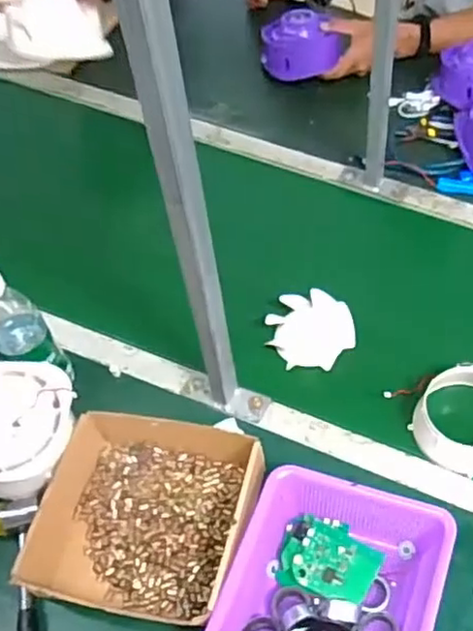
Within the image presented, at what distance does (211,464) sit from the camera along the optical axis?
71.8cm

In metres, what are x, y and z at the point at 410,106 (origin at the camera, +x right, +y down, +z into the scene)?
(0.284, -0.330, 1.061)

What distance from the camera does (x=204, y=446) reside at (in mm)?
726

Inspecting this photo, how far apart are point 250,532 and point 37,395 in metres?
0.268

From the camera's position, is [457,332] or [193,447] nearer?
[193,447]

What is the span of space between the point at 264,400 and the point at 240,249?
0.208 meters

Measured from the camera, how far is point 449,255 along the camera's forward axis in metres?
0.894

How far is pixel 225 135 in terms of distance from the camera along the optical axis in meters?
1.086

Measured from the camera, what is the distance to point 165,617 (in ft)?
2.015

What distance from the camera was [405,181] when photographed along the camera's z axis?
38.94 inches

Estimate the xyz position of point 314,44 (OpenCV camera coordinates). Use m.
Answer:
(0.135, -0.430, 1.115)

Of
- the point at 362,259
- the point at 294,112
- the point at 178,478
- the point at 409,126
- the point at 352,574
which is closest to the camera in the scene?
the point at 352,574

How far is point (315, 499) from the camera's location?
0.657 meters

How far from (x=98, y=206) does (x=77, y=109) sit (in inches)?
7.00

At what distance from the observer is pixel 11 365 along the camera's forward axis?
0.729 m

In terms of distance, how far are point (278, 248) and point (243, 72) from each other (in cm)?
51.0

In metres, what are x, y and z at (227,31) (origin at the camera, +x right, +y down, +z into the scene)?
(-0.004, -0.522, 1.332)

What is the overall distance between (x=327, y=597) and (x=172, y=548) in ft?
0.574

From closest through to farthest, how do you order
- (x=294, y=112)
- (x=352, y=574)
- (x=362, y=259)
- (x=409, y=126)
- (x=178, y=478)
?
(x=352, y=574) < (x=178, y=478) < (x=362, y=259) < (x=409, y=126) < (x=294, y=112)

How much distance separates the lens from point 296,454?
741 millimetres

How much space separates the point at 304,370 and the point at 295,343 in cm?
3.9

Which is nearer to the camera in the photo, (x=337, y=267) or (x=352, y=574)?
(x=352, y=574)

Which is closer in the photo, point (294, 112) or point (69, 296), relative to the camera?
point (69, 296)
